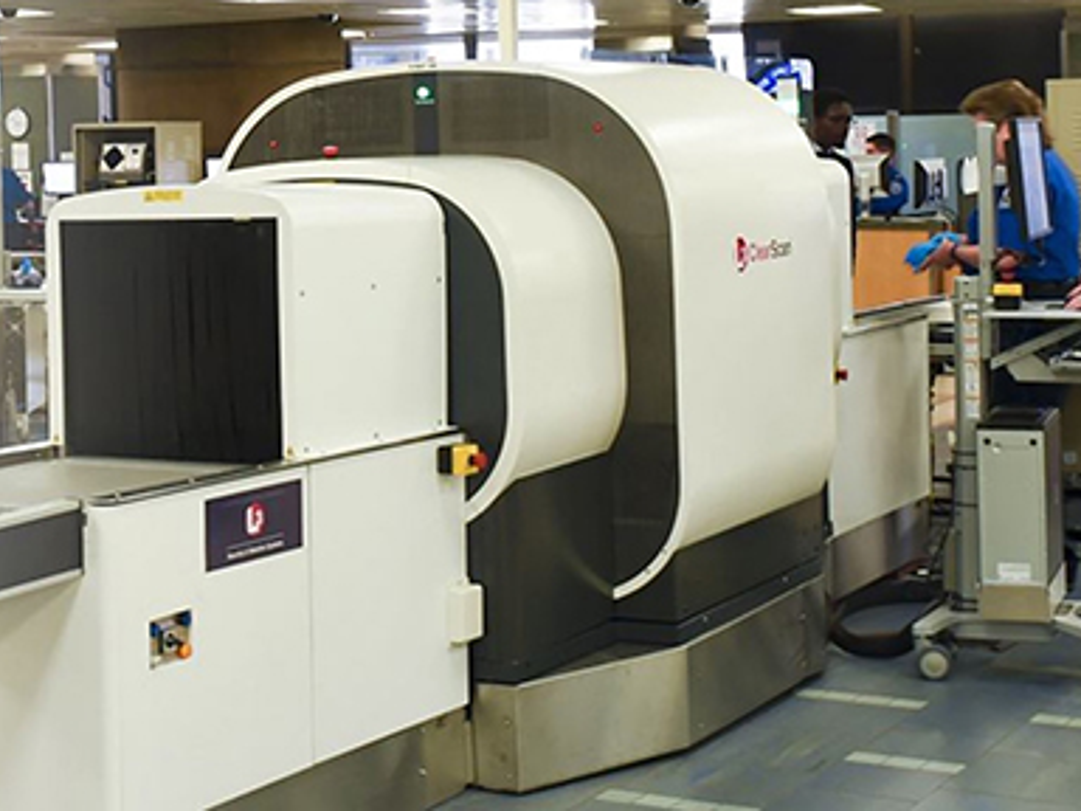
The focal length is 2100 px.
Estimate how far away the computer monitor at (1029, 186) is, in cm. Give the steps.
Endpoints: (1021, 116), (1034, 241)
Real span ≈ 35.7 cm
Span in pixels = sqrt((1034 - 1021)^2 + (241 - 116)^2) = 126 px
Distance = focal length * real span / span in pixels = 2100 * 35.7 / 126 = 595.0 cm
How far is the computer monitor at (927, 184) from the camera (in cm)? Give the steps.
Endpoints: (929, 158), (929, 211)
Real span ≈ 28.3 cm
Span in pixels = 211 - 158 = 53 px
Distance = focal length * real span / span in pixels = 2100 * 28.3 / 53 = 1121.3 cm
